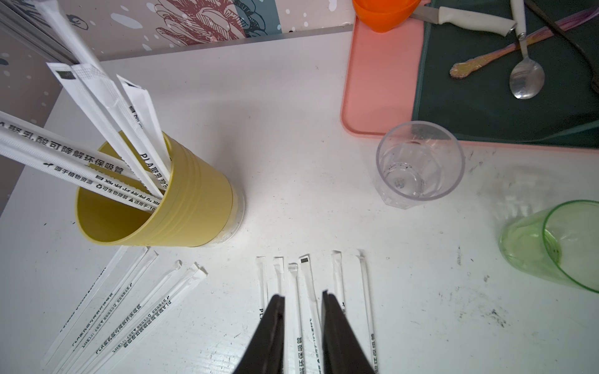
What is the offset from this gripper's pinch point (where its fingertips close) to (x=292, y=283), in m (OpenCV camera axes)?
(-0.012, 0.078, 0.197)

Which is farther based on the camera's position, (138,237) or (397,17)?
(397,17)

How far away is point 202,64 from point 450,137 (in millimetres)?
488

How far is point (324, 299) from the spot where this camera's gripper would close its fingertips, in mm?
10

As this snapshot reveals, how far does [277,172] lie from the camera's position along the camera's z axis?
34.8cm

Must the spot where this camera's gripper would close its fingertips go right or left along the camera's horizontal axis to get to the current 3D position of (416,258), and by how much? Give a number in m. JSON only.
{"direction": "right", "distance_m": 0.149}

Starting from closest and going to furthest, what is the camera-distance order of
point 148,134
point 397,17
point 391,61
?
point 148,134
point 397,17
point 391,61

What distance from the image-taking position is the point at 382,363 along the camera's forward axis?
9.79 inches

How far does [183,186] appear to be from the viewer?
0.209 meters

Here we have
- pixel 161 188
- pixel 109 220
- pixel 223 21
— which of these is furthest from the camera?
pixel 223 21

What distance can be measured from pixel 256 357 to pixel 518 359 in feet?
1.057

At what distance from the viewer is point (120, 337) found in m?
0.324

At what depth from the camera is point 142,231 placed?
188mm

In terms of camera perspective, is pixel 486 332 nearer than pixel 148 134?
No

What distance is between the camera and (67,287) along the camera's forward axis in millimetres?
371

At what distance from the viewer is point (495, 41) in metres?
0.324

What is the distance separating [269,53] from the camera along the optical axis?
42.8 cm

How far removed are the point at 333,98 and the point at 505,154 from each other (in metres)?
0.256

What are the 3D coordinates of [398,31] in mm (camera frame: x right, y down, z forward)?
(173, -254, 372)

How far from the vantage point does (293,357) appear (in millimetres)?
269

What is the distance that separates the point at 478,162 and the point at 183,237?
38.8cm

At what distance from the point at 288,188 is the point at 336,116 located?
0.458 feet

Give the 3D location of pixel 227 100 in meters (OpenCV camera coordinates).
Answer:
(-0.145, -0.156, 0.417)

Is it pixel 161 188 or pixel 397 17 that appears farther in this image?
pixel 397 17

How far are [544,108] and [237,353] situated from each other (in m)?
0.518

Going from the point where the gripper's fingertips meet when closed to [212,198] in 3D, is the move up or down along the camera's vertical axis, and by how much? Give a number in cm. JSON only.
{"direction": "up", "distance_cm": 3.5}

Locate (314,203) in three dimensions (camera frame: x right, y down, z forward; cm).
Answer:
(2.2, 2.7, 32.0)
